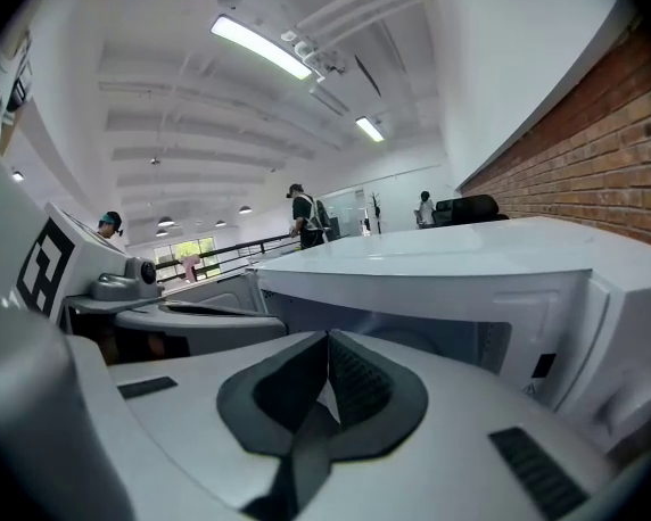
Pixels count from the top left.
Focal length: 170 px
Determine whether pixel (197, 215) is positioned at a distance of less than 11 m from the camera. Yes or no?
yes
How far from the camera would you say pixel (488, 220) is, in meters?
0.860
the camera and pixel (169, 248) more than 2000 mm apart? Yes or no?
yes
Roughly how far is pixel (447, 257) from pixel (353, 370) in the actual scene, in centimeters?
10.1
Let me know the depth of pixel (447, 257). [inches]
4.4
